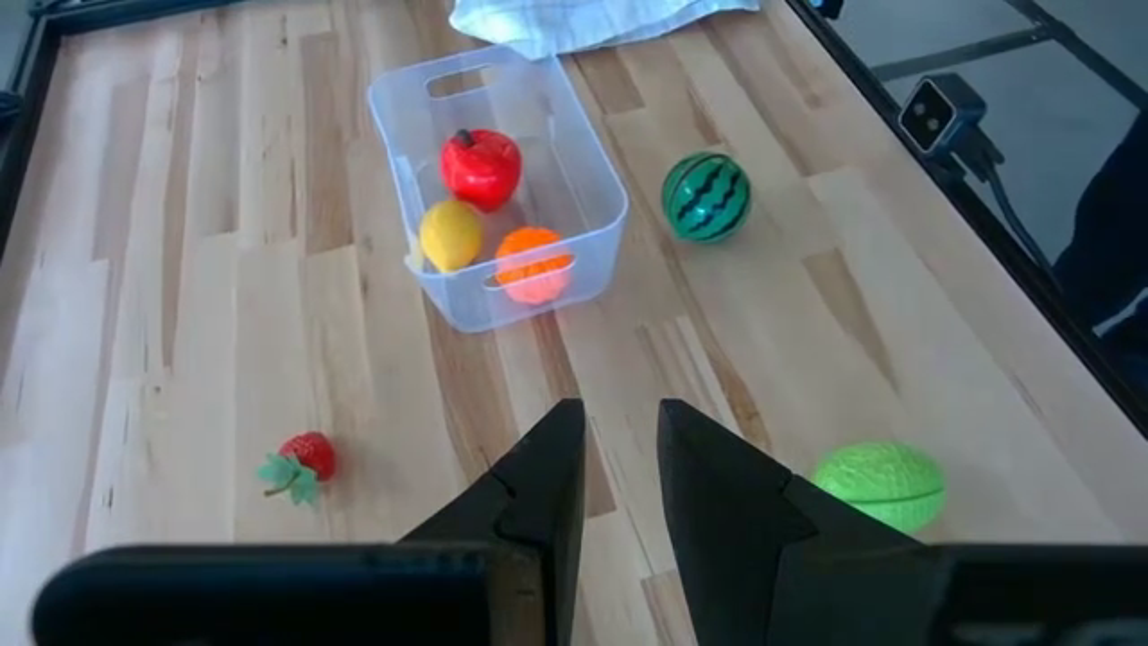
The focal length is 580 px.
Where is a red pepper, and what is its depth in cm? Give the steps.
Position in the image: (479, 151)
Edge pixels: (445, 148), (517, 184)
Size in the image = √((517 - 445)² + (184 - 148)²) = 80 px
True size ≈ 5.7 cm
Distance from the camera = focal length · true size / size in the image = 580 · 5.7 / 80 = 41.3 cm
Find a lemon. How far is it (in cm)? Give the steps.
Position in the image: (449, 226)
Edge pixels: (420, 235), (481, 235)
Size in the image = 481 - 420 = 61 px
True size ≈ 4.0 cm
Distance from the camera = focal length · true size / size in the image = 580 · 4.0 / 61 = 38.0 cm
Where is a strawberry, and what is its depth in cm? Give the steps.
Position in the image: (296, 467)
Edge pixels: (278, 452), (318, 482)
Size in the image = √((318 - 278)² + (482 - 452)²) = 50 px
True size ≈ 2.9 cm
Distance from the camera = focal length · true size / size in the image = 580 · 2.9 / 50 = 33.6 cm
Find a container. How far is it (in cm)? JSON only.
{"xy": [460, 90], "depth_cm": 52.5}
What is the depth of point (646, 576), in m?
0.322
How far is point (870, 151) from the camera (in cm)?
47.0
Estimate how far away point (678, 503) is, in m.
0.090
